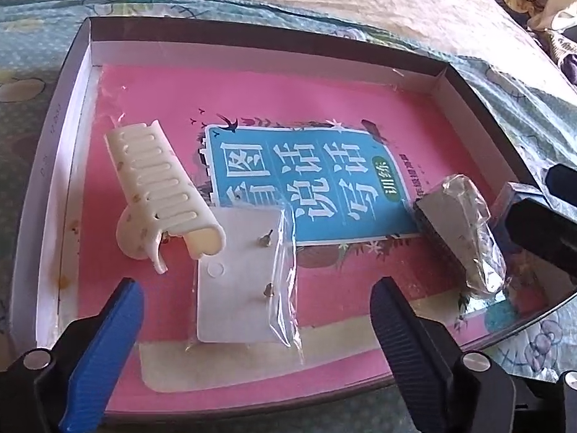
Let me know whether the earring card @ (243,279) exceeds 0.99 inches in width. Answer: yes
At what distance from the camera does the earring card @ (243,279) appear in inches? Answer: 6.1
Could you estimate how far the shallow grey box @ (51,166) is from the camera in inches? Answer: 6.1
